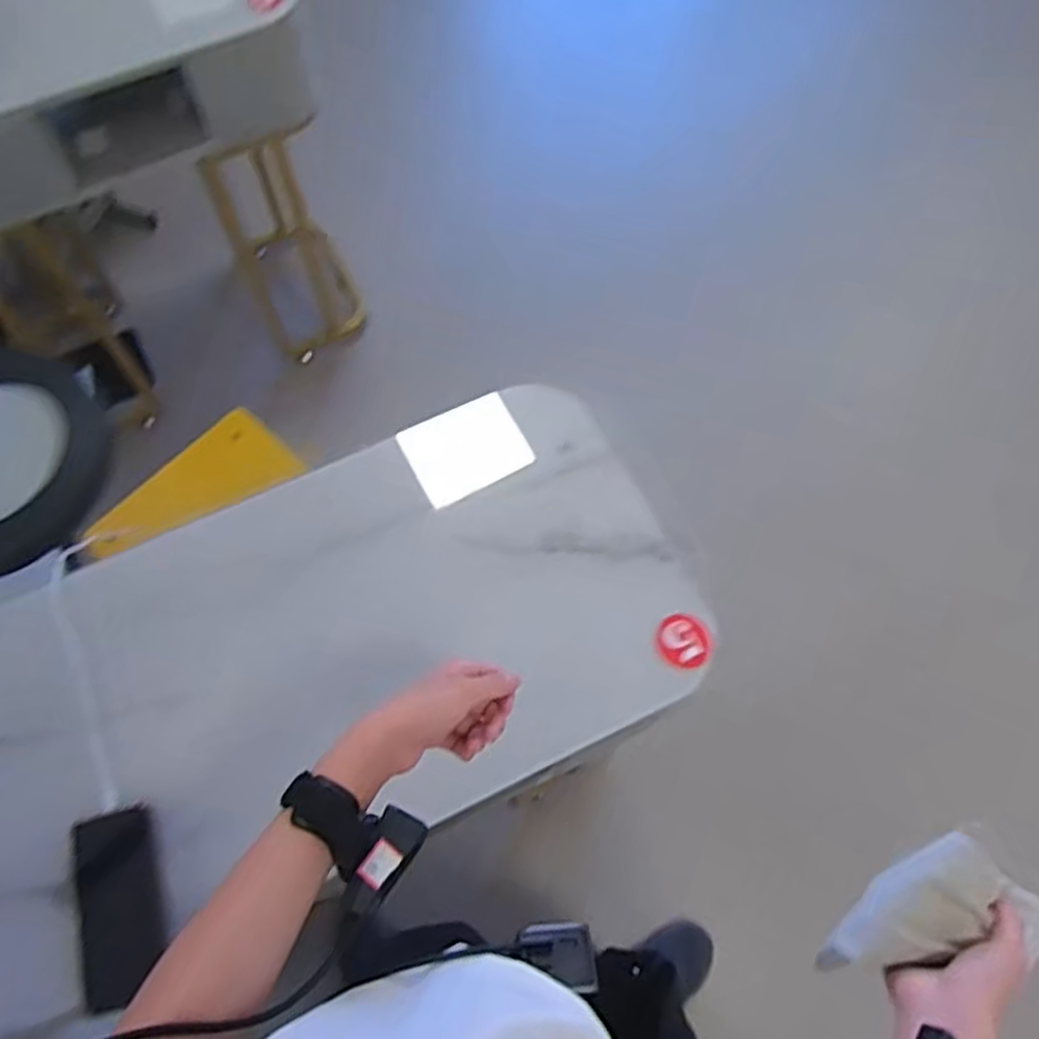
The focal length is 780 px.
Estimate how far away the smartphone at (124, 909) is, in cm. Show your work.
Edges: (110, 812), (126, 1006)
True size across the line of sight ≈ 18.1 cm
Size in pixels = √((126 − 110)² + (1006 − 812)²) = 195 px
Distance from the camera = focal length × true size ÷ size in pixels = 780 × 18.1 ÷ 195 = 72.4 cm
